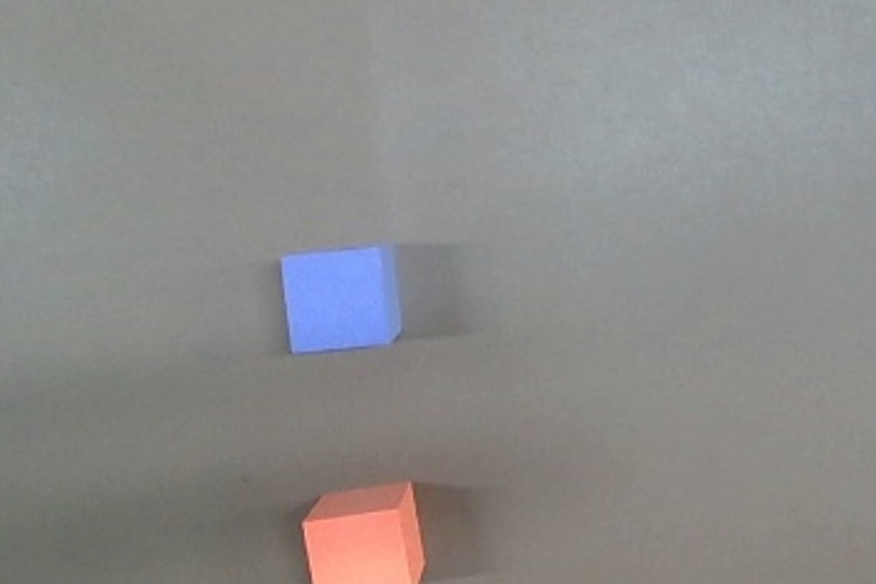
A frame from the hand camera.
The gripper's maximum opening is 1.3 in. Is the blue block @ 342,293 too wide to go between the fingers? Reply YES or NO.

YES.

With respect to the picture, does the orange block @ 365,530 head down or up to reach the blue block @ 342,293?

Up.

